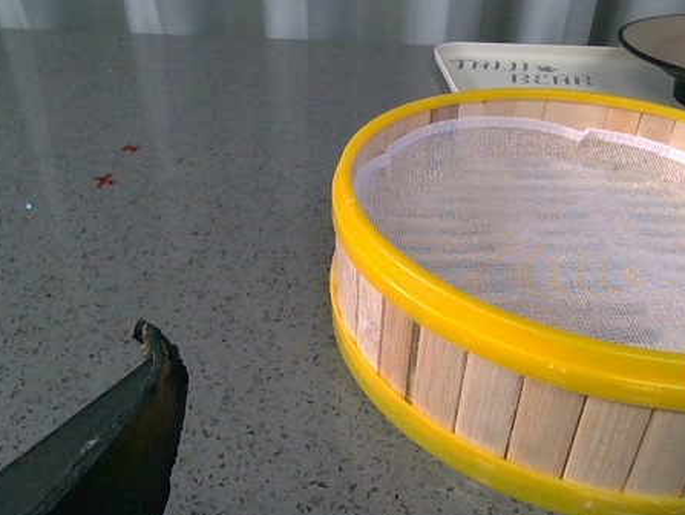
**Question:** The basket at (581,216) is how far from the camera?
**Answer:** roughly 29.5 centimeters

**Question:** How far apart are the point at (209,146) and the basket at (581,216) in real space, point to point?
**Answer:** roughly 25.7 centimeters

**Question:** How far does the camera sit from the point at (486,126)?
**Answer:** roughly 33.3 centimeters

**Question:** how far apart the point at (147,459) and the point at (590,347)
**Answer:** roughly 12.1 centimeters

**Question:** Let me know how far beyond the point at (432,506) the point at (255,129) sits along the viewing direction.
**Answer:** roughly 25.7 centimeters

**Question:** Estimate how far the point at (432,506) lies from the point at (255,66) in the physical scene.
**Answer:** roughly 48.8 centimeters

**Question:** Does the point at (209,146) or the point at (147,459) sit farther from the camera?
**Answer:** the point at (209,146)

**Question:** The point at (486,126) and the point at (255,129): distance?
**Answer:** roughly 19.1 centimeters

